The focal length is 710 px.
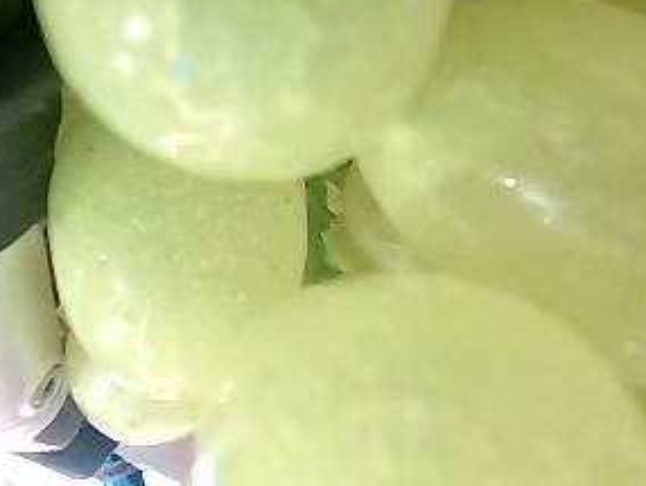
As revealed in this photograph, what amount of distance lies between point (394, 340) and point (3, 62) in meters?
0.040

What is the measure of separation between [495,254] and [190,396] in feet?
0.112

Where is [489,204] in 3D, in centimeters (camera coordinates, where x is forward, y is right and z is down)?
(6.2, 1.4, -0.3)

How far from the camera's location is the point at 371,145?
0.064 metres

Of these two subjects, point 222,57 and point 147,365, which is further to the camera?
point 147,365

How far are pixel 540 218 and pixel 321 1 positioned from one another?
1.03 inches

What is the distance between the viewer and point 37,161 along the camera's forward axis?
66 millimetres

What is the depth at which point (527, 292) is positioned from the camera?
0.065m

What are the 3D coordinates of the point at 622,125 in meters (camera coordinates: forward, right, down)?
(0.060, 0.025, -0.010)

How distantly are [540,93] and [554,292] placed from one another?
0.017 meters

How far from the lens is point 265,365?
6.4 centimetres

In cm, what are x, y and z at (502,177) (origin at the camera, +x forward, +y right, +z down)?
(6.1, 1.5, -0.6)

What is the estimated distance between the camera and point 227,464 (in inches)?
2.50

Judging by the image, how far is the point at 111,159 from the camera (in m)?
0.069

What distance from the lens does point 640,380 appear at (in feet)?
0.221

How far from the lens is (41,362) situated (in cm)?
8.3

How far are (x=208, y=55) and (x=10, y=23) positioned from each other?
0.018m

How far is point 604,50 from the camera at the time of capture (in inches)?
2.38
